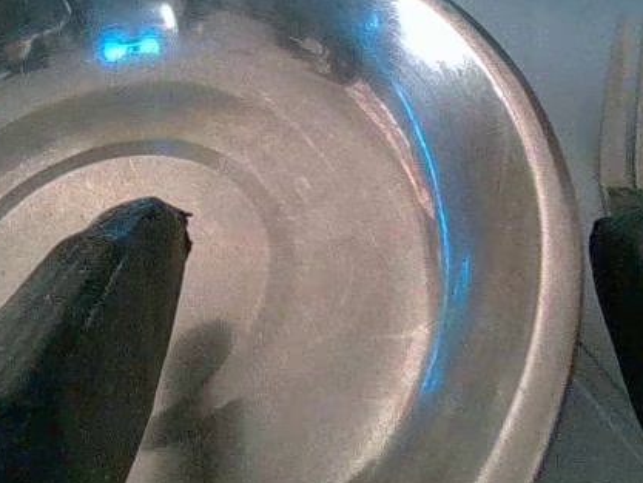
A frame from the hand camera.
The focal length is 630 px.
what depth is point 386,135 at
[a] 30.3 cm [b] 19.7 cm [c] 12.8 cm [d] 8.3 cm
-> [c] 12.8 cm
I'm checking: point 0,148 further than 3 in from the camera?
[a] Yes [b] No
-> [a] Yes
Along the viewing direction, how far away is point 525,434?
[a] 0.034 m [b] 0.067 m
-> [b] 0.067 m
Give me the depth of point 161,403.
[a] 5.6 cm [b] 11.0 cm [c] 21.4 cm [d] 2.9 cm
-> [b] 11.0 cm
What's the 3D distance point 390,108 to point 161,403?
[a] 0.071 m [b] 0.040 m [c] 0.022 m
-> [a] 0.071 m
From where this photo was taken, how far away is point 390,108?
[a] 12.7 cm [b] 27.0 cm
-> [a] 12.7 cm
